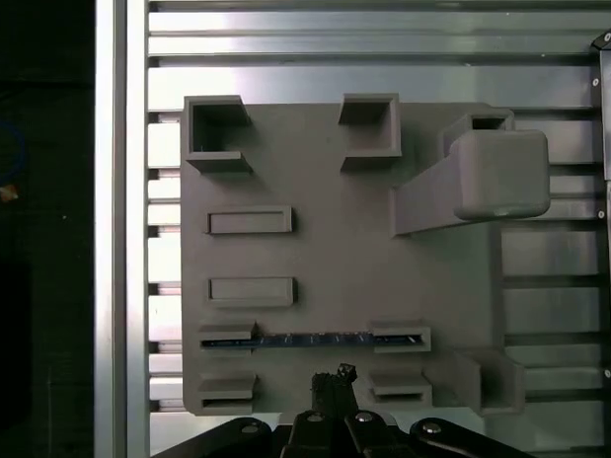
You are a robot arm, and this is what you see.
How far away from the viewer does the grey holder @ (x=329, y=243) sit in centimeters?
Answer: 26.3 centimetres
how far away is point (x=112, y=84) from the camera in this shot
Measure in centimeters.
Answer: 27.4 centimetres
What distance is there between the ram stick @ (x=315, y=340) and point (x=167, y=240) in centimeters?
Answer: 12.1 centimetres
